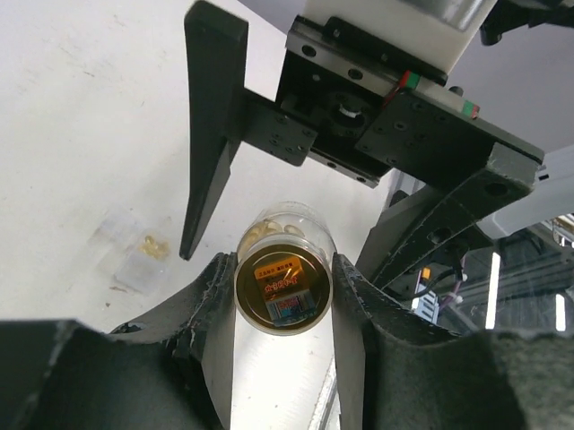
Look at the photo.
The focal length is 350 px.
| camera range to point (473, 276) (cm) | 54.7 |
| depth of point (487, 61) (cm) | 55.3 |
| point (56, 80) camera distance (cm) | 39.8 |
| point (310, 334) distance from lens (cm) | 39.4 |
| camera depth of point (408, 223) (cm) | 16.3 |
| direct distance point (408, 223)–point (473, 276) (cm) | 45.9 |
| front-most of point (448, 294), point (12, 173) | point (12, 173) |
